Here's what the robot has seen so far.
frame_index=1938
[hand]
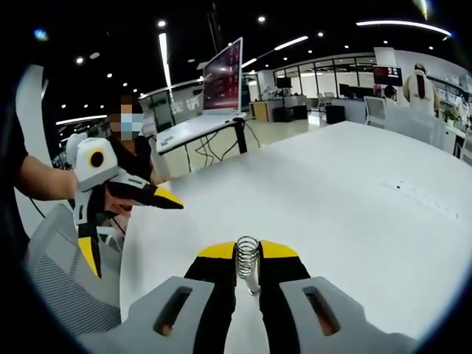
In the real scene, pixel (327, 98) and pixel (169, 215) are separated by 5379 mm, point to point.
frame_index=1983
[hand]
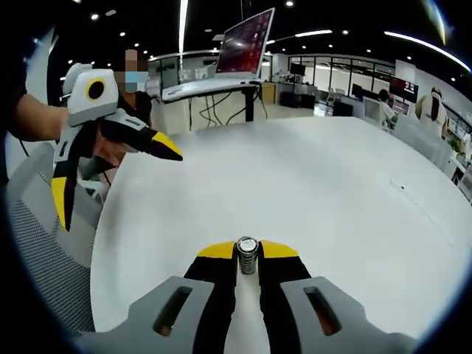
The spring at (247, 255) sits 108 mm from the camera.
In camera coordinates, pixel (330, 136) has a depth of 455 mm.
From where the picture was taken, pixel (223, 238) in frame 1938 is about 247 mm away.
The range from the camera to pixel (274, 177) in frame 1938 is 394 mm.
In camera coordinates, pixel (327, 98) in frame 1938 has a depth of 4073 mm.
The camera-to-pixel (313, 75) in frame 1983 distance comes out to 4565 mm.
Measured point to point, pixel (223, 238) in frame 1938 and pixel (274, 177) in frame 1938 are 212 mm apart.
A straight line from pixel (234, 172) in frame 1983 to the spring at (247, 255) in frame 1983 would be 188 mm long.
